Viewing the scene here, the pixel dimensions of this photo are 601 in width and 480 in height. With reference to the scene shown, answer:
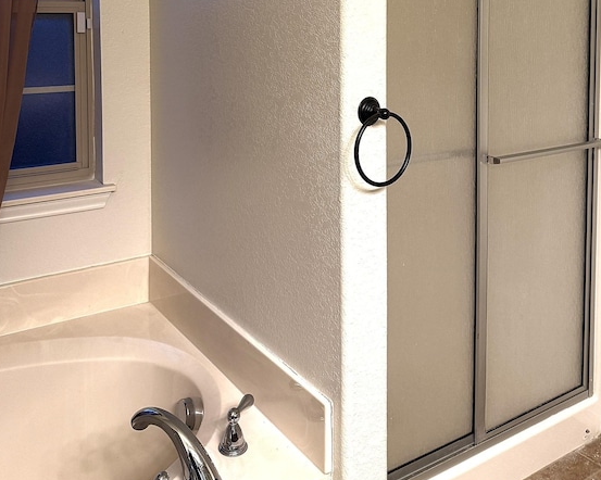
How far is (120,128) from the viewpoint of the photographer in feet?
7.42

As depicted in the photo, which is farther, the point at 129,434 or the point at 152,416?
the point at 129,434

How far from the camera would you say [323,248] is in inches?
61.1

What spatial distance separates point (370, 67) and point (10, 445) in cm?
134

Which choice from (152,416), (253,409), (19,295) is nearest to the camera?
(152,416)

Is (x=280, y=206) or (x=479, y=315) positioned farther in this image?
(x=479, y=315)

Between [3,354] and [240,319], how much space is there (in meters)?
0.66

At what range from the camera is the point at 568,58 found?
7.50 ft

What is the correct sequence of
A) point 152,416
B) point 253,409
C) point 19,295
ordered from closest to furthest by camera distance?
1. point 152,416
2. point 253,409
3. point 19,295

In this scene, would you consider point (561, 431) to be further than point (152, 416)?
Yes

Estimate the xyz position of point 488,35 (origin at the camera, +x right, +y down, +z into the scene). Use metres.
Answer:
(0.48, -0.52, 2.03)

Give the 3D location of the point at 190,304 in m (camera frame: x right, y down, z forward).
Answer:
(-0.29, 0.17, 2.14)

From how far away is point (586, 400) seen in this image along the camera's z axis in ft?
8.26

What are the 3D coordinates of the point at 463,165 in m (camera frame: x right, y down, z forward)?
(0.42, -0.19, 2.05)

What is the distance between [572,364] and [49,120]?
174 centimetres

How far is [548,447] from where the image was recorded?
94.4 inches

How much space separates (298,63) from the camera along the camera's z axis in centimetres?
156

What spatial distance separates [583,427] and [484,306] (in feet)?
2.10

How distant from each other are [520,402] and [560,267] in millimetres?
418

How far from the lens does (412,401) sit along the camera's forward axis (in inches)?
81.3

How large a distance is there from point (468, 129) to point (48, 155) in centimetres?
116

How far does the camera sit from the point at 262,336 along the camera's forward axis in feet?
5.99

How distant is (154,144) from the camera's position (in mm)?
2300
